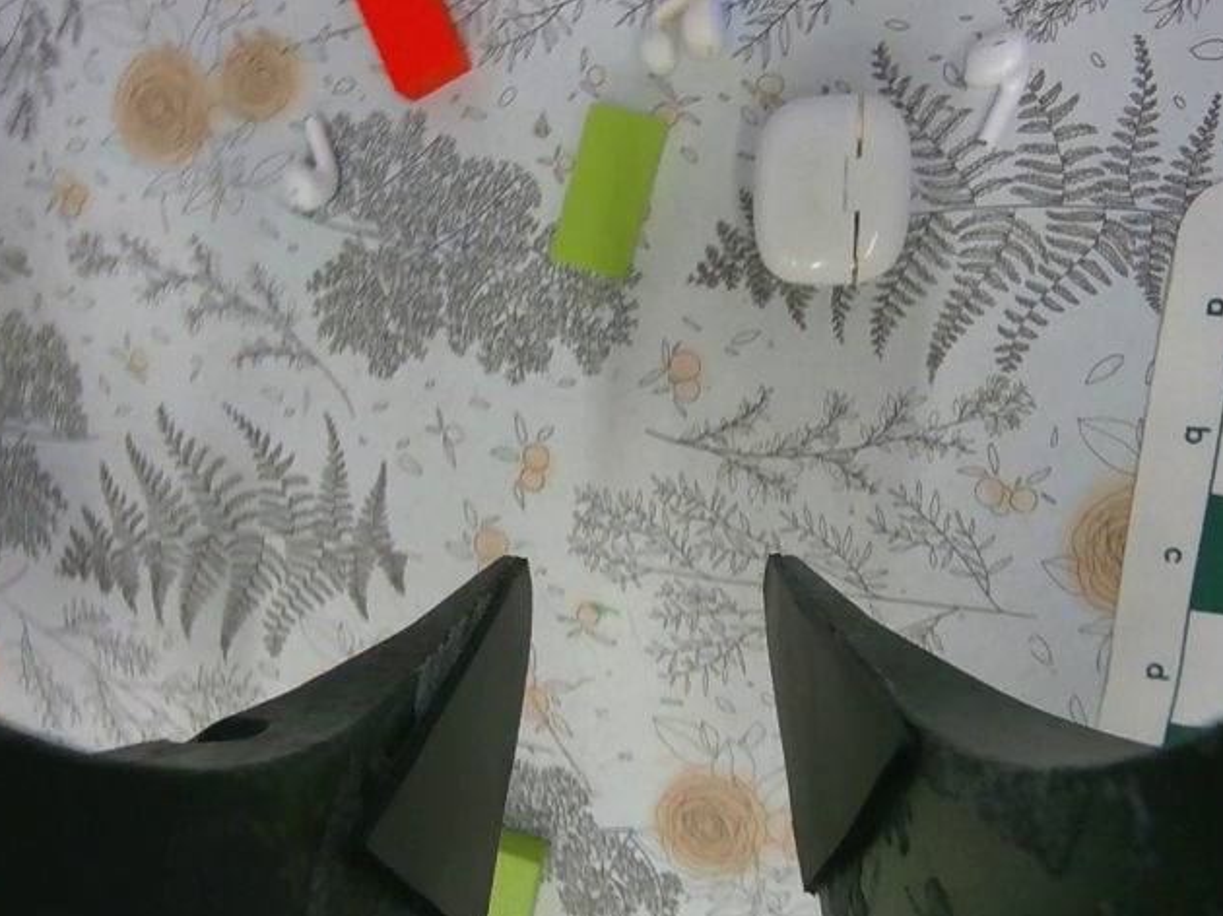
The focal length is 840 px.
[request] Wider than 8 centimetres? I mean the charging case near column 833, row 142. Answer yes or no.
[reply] No
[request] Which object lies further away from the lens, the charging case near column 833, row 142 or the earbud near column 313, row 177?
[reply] The earbud
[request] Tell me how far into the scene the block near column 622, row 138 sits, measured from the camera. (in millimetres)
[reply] Approximately 258 millimetres
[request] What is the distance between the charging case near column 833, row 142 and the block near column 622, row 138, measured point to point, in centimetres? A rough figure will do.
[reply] Approximately 7 centimetres
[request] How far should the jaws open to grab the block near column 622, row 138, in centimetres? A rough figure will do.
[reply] Approximately 3 centimetres
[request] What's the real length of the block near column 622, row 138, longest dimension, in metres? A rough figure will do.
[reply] Approximately 0.05 metres
